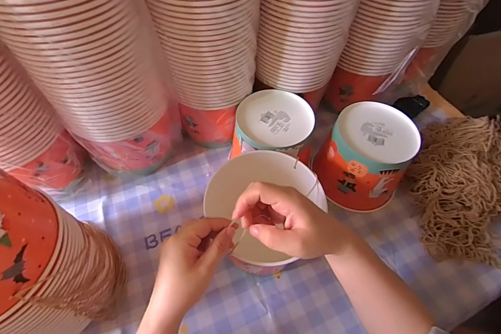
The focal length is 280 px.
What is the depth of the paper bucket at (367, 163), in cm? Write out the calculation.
Edge pixels: (394, 107), (337, 205)
Physical size ≈ 20.0 cm
Apparent size = √((394 − 337)² + (205 − 107)²) = 113 px
Depth = focal length × physical size ÷ apparent size = 280 × 20.0 ÷ 113 = 49.6 cm
